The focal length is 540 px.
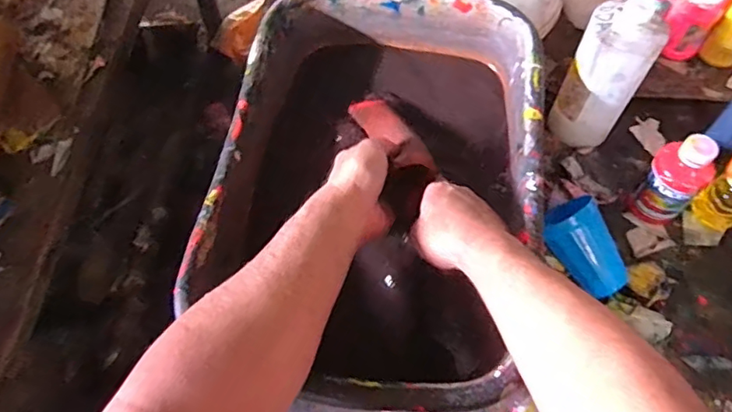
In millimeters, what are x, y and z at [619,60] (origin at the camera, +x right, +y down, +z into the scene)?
(269, -154, 561)

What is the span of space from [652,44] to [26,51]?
1.088 m

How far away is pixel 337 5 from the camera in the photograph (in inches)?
25.88

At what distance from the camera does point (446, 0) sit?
0.633 meters

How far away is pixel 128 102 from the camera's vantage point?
1669 mm

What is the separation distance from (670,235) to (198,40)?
1.528 m

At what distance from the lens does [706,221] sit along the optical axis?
2.104ft

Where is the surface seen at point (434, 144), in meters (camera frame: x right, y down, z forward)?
(0.082, -0.073, 0.643)

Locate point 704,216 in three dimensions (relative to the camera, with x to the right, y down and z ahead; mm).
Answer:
(409, 12, 642)

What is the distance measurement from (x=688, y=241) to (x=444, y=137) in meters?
0.326

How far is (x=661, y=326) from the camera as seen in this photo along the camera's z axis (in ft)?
1.925

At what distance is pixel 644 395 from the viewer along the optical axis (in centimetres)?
31.4

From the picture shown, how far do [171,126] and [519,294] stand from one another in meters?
1.607

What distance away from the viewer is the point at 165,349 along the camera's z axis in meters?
0.368

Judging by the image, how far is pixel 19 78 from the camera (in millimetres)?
1037

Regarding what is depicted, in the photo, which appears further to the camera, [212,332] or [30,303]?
[30,303]

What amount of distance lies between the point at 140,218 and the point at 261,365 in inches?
49.70

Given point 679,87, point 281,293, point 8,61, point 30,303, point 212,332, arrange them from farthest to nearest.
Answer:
point 8,61, point 30,303, point 679,87, point 281,293, point 212,332

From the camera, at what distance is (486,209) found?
1.748 feet

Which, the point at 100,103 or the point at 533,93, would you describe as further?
the point at 100,103

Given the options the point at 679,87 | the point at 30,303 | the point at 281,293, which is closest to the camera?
the point at 281,293

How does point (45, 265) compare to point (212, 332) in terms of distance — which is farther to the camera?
point (45, 265)

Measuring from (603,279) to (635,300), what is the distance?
0.187 ft
